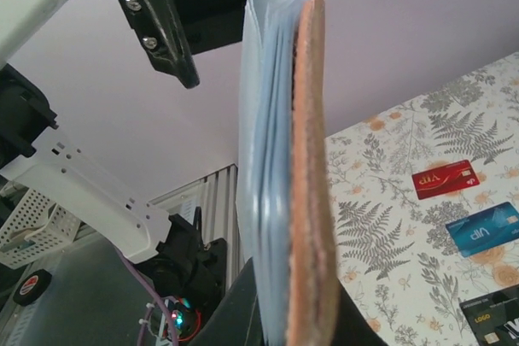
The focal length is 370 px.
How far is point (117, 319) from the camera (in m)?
0.623
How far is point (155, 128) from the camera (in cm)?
75.8
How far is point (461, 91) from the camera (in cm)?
66.8
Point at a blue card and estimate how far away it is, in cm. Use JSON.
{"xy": [489, 228], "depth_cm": 45.5}
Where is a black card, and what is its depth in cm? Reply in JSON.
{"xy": [517, 316], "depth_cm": 37.3}
